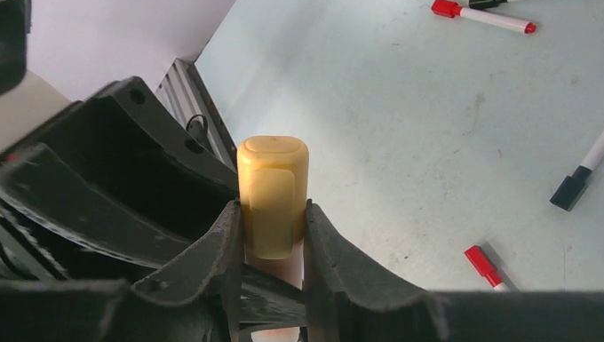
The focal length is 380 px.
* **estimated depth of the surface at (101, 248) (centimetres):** 12.5
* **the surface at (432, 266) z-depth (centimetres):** 35.5
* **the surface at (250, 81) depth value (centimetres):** 61.2
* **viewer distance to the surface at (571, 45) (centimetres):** 32.2
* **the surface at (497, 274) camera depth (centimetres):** 31.4
